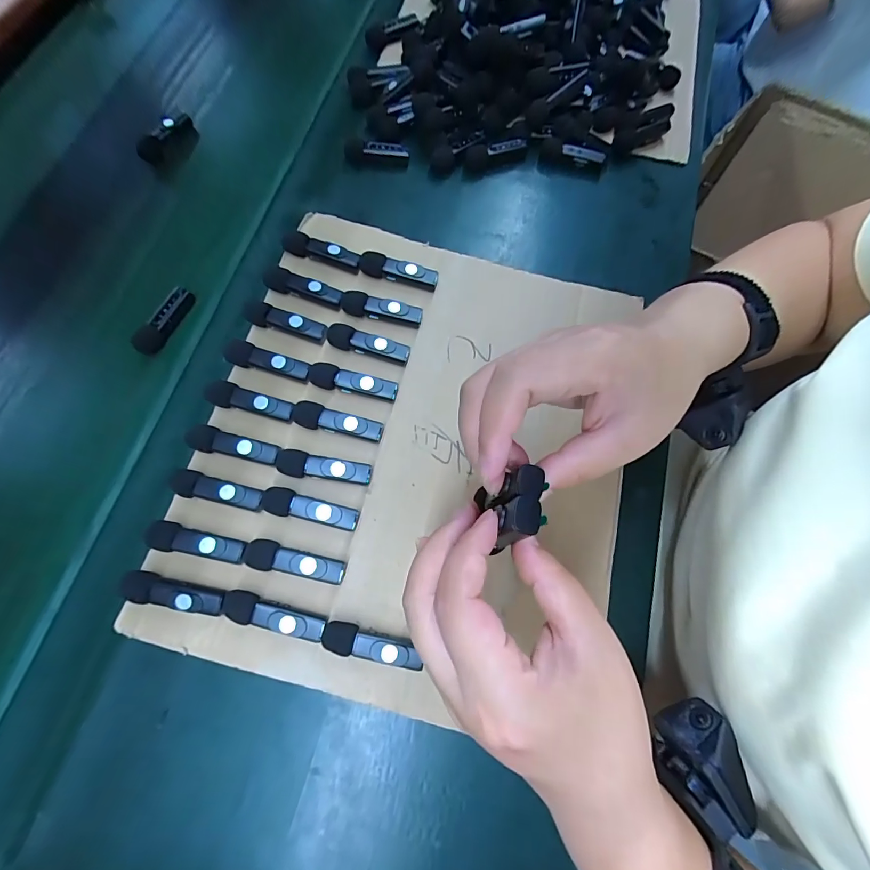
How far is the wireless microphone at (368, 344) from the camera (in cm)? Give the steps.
Edges: (327, 331), (408, 358)
Actual span across the view ~ 6.7 cm
Span in the image = sqrt((408 - 327)**2 + (358 - 331)**2) = 85 px
Focal length ~ 420 px
Distance = focal length * actual span / span in the image = 420 * 6.7 / 85 = 33.1 cm
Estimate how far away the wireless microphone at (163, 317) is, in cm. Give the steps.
Edges: (191, 292), (138, 352)
Actual span across the view ~ 6.9 cm
Span in the image = sqrt((191 - 138)**2 + (352 - 292)**2) = 80 px
Distance = focal length * actual span / span in the image = 420 * 6.9 / 80 = 36.2 cm
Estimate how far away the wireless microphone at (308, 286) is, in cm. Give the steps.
Edges: (264, 275), (341, 299)
Actual span across the view ~ 6.5 cm
Span in the image = sqrt((341 - 264)**2 + (299 - 275)**2) = 81 px
Distance = focal length * actual span / span in the image = 420 * 6.5 / 81 = 33.7 cm
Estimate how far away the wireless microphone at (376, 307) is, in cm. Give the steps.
Edges: (340, 300), (422, 317)
Actual span across the view ~ 6.7 cm
Span in the image = sqrt((422 - 340)**2 + (317 - 300)**2) = 84 px
Distance = focal length * actual span / span in the image = 420 * 6.7 / 84 = 33.5 cm
